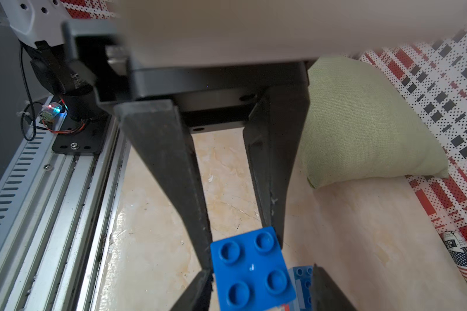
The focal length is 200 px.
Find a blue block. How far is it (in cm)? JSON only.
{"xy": [254, 285], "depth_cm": 8.5}
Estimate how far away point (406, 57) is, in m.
0.59
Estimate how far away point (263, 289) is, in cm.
8.4
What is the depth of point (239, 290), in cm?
8.3
